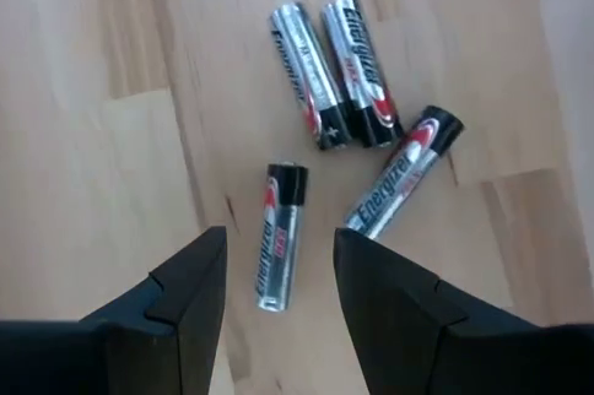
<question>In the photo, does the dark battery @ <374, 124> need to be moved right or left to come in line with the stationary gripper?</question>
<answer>Left.</answer>
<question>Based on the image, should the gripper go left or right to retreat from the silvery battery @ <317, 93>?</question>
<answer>Left.</answer>
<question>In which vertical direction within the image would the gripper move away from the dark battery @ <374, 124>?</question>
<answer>Down.</answer>
